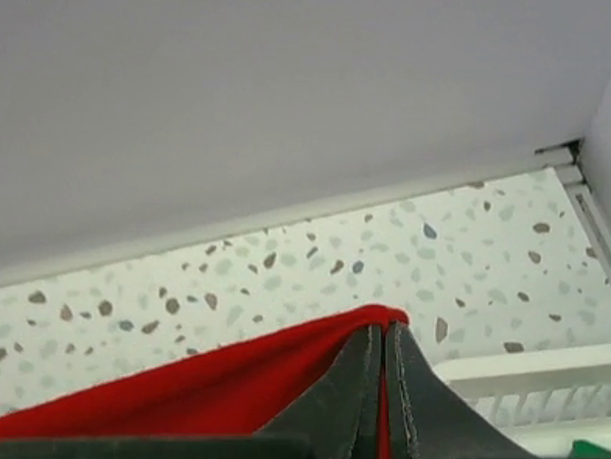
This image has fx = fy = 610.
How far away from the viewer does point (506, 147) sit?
about 70.5 centimeters
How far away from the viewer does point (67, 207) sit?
about 66.5 centimeters
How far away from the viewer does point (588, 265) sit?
about 61.7 centimeters
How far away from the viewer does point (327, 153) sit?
about 66.3 centimeters
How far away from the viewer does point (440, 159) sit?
about 70.0 centimeters
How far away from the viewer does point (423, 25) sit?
about 54.5 centimeters
